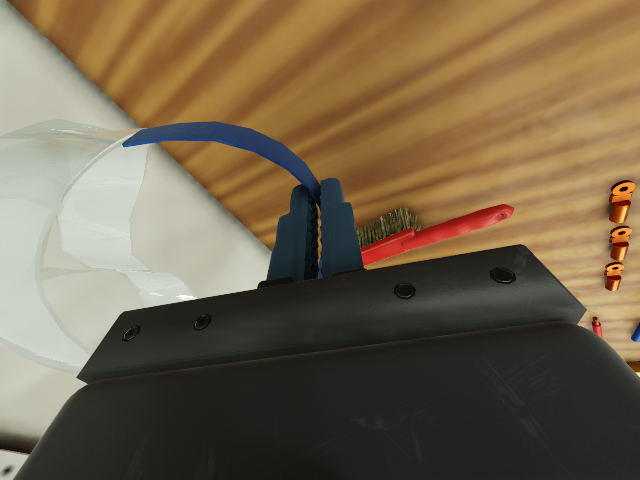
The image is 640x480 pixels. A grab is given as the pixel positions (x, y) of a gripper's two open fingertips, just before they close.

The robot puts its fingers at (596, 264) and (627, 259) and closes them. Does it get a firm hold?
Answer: No

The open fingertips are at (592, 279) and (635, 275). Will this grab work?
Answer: Yes

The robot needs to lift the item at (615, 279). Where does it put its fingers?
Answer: [[599, 277], [628, 273]]

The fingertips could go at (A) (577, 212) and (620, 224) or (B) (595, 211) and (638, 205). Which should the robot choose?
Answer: B

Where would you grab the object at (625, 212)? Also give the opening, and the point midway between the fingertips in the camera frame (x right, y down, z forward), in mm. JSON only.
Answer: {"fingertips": [[613, 224], [626, 172]], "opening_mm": 90, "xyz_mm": [392, -52, 341]}

